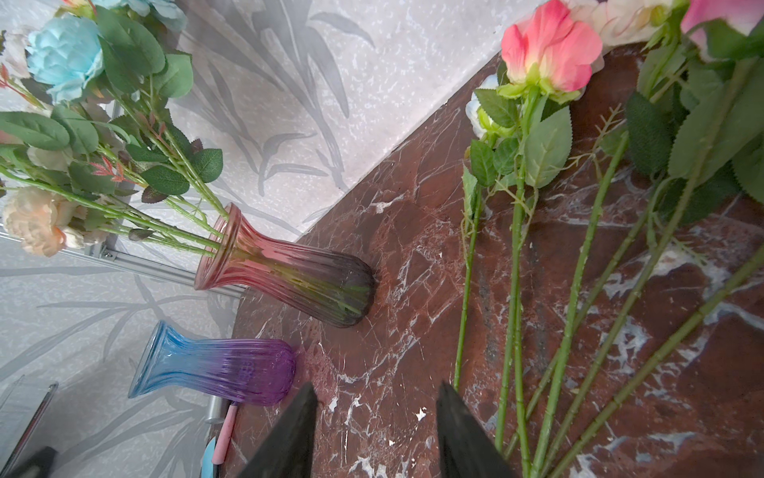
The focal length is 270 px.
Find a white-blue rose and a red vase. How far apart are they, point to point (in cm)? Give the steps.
White-blue rose: at (65, 62), depth: about 20.7 cm
Red vase: at (322, 281), depth: about 35.8 cm
Offset across the image: about 24.8 cm
Depth offset = 35.8 - 20.7 = 15.1 cm
Straight-line distance = sqrt(offset across the image^2 + depth offset^2) = sqrt(24.8^2 + 15.1^2) = 29.0 cm
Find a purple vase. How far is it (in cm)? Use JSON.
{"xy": [234, 369], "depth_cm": 44.4}
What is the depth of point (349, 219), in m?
0.537
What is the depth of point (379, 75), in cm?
44.4
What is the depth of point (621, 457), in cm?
17.2
